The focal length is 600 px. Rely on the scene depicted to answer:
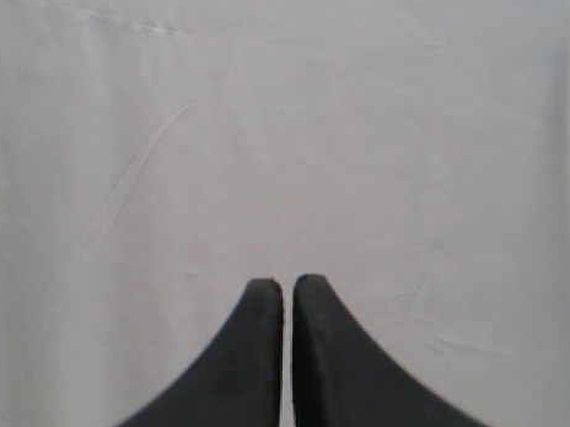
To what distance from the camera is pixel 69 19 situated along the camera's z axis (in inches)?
33.07

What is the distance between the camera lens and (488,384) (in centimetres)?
79.1

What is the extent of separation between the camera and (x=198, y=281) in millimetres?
802

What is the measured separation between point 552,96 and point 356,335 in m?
0.837

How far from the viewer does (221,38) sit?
839 millimetres

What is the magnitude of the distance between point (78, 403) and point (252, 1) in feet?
1.932

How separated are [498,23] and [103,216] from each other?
603mm

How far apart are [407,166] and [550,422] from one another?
0.364 m

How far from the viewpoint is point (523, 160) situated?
0.821 metres

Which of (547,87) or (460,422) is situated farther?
(547,87)

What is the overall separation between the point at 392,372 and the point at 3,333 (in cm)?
81.8

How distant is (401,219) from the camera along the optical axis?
810 mm

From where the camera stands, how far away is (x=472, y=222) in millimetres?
811

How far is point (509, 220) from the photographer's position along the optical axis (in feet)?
2.663

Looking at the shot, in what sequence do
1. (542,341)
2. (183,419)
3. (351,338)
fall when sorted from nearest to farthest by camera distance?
1. (183,419)
2. (351,338)
3. (542,341)

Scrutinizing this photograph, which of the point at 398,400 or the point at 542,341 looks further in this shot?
the point at 542,341

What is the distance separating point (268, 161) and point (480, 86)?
1.012 feet

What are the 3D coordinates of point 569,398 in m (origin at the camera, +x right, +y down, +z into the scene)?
(0.354, 0.229, 0.790)

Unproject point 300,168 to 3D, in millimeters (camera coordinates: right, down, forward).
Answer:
(21, -61, 816)

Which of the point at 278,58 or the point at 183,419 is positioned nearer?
the point at 183,419

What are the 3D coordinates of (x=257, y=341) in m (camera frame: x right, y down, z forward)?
(-0.004, 0.019, 0.092)

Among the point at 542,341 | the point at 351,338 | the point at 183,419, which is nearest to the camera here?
the point at 183,419

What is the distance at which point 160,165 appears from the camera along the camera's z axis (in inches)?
32.20
